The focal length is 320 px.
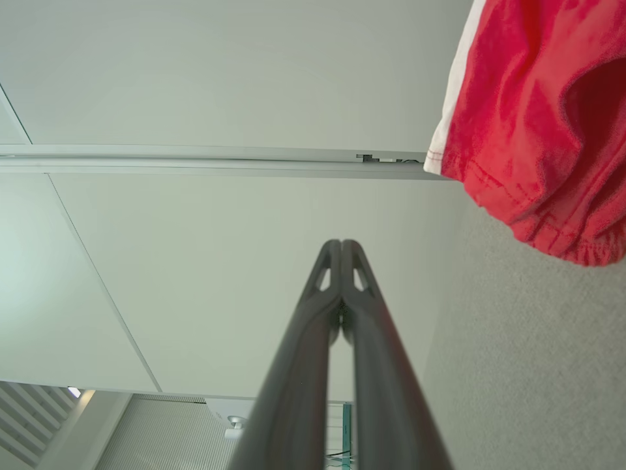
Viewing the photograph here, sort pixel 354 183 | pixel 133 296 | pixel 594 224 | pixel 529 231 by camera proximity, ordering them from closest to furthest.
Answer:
pixel 594 224 → pixel 529 231 → pixel 354 183 → pixel 133 296

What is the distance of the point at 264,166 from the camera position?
0.74 m

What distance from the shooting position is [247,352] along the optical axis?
3.852ft

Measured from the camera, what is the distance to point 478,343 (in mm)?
322

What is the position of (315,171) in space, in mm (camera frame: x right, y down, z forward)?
(7, -146, 728)

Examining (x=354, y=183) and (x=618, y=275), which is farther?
(x=354, y=183)

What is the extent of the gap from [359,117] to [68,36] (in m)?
0.58

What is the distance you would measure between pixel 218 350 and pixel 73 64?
0.93 metres

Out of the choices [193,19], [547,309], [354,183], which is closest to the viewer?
[547,309]

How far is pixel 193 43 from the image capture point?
1.987 ft

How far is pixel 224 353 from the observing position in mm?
1190

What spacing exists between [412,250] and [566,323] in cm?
65.2

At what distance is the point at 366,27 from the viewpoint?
551 millimetres

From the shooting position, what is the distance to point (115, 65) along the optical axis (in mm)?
650

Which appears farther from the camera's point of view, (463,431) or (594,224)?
(463,431)

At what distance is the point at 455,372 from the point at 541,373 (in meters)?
0.20

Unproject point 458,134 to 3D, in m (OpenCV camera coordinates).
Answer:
(0.098, -0.069, 0.207)

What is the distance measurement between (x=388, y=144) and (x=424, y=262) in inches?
13.78

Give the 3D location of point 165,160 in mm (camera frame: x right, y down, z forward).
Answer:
(-337, -171, 762)

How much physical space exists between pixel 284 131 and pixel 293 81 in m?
0.10

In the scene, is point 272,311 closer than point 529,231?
No

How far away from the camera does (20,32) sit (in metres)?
0.63

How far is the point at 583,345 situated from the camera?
170 mm
